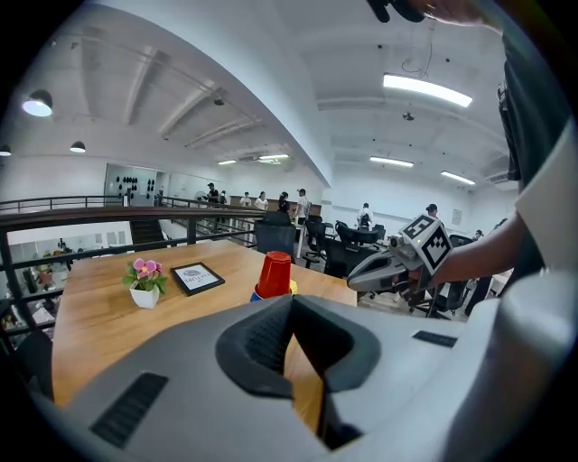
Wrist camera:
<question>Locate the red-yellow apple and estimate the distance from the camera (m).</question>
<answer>I can't find the red-yellow apple in this picture.</answer>
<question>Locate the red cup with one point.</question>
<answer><274, 274></answer>
